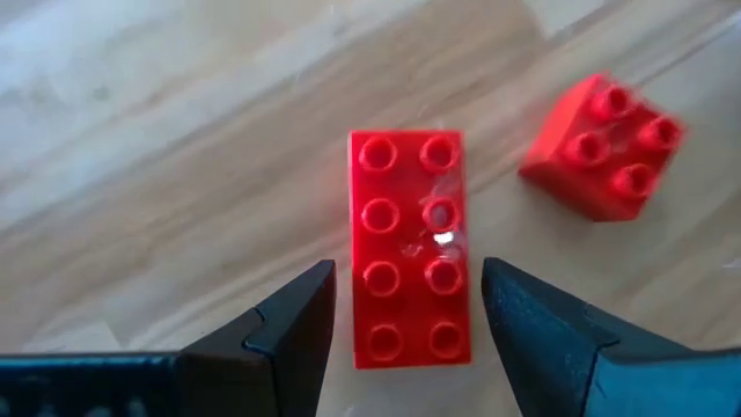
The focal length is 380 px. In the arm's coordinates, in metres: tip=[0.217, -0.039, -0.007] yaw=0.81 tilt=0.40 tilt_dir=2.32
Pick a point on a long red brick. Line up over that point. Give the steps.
Long red brick: pixel (409, 247)
Spot straight below the gripper: (415, 273)
Error right in the picture ≈ -0.002 m
Error up in the picture ≈ 0.008 m
Picture right, in the arm's axes = (cos(yaw), sin(yaw)) = (cos(0.81), sin(0.81)) = (0.689, 0.724)
Picture up, in the arm's axes = (-sin(yaw), cos(yaw)) = (-0.724, 0.689)
Move = error right × picture right + error up × picture up = -0.002 × (0.689, 0.724) + 0.008 × (-0.724, 0.689) = (-0.007, 0.004) m
Target = tip + move = (0.217, -0.039) + (-0.007, 0.004) = (0.210, -0.035) m
Distance to move = √((-0.007)² + 0.004²) = 0.008 m
Lined up before moving (within 0.02 m)? 0.008 < 0.02, so yes
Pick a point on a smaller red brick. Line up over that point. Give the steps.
Smaller red brick: pixel (602, 151)
Spot straight below the gripper: (415, 273)
Error right in the picture ≈ 0.053 m
Error up in the picture ≈ 0.035 m
Picture right, in the arm's axes = (cos(yaw), sin(yaw)) = (cos(0.81), sin(0.81)) = (0.689, 0.724)
Picture up, in the arm's axes = (-sin(yaw), cos(yaw)) = (-0.724, 0.689)
Move = error right × picture right + error up × picture up = 0.053 × (0.689, 0.724) + 0.035 × (-0.724, 0.689) = (0.011, 0.062) m
Target = tip + move = (0.217, -0.039) + (0.011, 0.062) = (0.228, 0.023) m
Distance to move = √(0.011² + 0.062²) = 0.063 m
Lined up before moving (within 0.02 m)? 0.063 ≥ 0.02, so no
